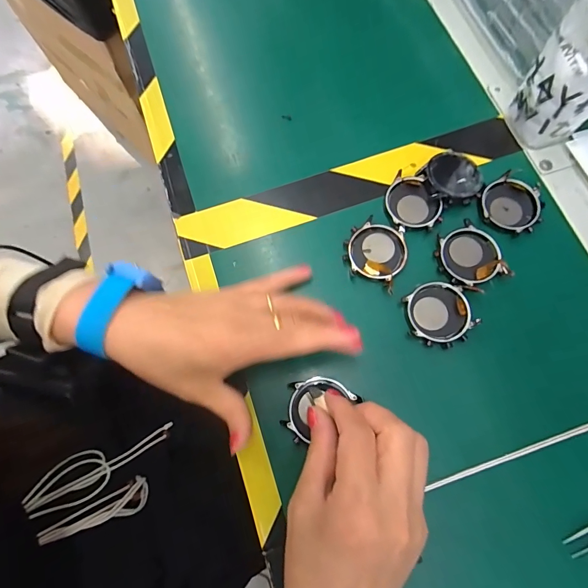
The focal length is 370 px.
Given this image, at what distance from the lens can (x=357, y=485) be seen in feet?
0.576

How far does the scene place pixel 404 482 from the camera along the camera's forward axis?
18.4 centimetres

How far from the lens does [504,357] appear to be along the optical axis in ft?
0.920

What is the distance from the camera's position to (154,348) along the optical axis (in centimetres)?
21.9

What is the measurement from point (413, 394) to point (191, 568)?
0.285 meters

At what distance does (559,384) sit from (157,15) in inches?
39.72

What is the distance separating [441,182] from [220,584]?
1.478 ft

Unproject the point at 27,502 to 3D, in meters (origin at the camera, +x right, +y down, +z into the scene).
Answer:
(-0.212, 0.166, 0.294)

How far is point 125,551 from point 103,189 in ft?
3.832

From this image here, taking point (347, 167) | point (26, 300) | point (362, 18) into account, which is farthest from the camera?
point (362, 18)

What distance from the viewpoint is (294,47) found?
82.7 centimetres

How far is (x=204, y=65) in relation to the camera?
34.72 inches

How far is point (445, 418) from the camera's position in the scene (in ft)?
0.928

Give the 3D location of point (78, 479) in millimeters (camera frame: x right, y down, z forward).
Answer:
(-188, 162, 322)

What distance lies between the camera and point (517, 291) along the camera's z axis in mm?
285

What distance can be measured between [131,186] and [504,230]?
122.1 centimetres

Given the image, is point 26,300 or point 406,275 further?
point 406,275

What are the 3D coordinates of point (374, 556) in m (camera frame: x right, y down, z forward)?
(0.037, 0.119, 0.167)

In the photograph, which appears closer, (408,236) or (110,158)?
(408,236)

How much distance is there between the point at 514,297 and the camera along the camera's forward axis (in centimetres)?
28.5

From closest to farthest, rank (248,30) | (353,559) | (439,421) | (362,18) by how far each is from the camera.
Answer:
(353,559)
(439,421)
(362,18)
(248,30)

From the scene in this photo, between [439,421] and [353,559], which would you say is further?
[439,421]

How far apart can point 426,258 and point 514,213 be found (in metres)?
0.081
